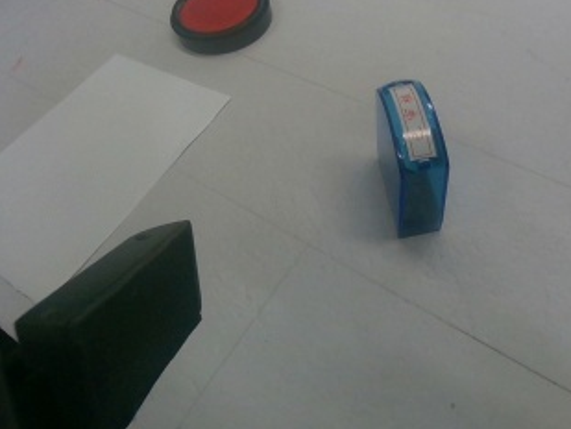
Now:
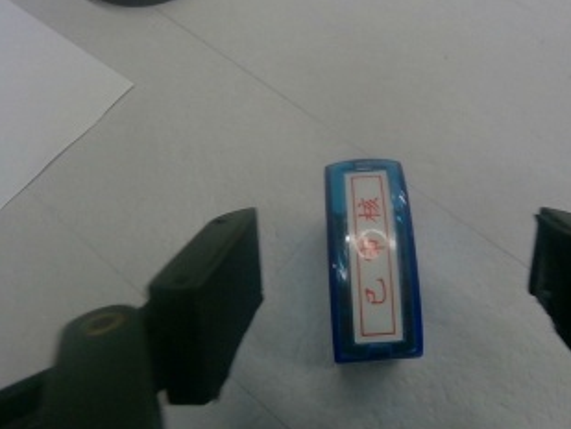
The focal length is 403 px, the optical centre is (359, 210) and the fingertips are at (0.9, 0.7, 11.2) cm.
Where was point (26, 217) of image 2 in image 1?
[175, 183]
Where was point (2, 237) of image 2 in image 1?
[162, 196]
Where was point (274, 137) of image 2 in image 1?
[330, 114]
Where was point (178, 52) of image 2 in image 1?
[257, 75]
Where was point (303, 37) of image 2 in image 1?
[339, 54]
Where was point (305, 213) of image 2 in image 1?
[360, 154]
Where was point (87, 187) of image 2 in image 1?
[211, 160]
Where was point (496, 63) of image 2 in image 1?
[473, 50]
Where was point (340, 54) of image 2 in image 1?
[365, 60]
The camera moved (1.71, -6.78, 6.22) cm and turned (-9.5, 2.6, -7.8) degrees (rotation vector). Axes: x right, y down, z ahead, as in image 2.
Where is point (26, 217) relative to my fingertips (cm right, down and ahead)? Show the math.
Same point in image 1: (175, 183)
Lens distortion: small
With the camera's turn undone = (175, 183) rotated by (9.5, -2.6, 7.8) degrees = (157, 86)
Parallax in x = 157 - 26 = 131 px
Pixels from centre = 157 - 359 = -202 px
Depth = (focal length · move right - pixels from centre · move ahead) / parallax = (403 · 1.71 - (-202) · 6.22) / 131 = (689.13 - (-1256.44)) / 131 = 1945.57 / 131 = 14.9 cm
Right of the camera = (x - centre x) · depth / focal length = (26 - 359) · 14.9 / 403 = -12.3 cm
Down from the camera = (y - centre y) · depth / focal length = (217 - 210) · 14.9 / 403 = 0.3 cm
From the fingertips = (right, down, depth) - fingertips = (-12.3, 0.3, 14.9) - (0.9, 0.7, 11.2) = (-13.2, -0.4, 3.7) cm
If I closed now, would that point be between the fingertips? no
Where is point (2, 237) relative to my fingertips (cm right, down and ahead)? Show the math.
Same point in image 1: (162, 196)
Lens distortion: small
With the camera's turn undone = (162, 196) rotated by (9.5, -2.6, 7.8) degrees = (142, 98)
Parallax in x = 142 - 2 = 140 px
Pixels from centre = 142 - 359 = -217 px
Depth = (focal length · move right - pixels from centre · move ahead) / parallax = (403 · 1.71 - (-217) · 6.22) / 140 = (689.13 - (-1349.74)) / 140 = 2038.87 / 140 = 14.6 cm
Right of the camera ≈ -13.1 cm
Down from the camera ≈ 1.0 cm
From the fingertips = (right, down, depth) - fingertips = (-13.1, 1.0, 14.6) - (0.9, 0.7, 11.2) = (-14.0, 0.3, 3.4) cm
If I closed now, would that point be between the fingertips? no
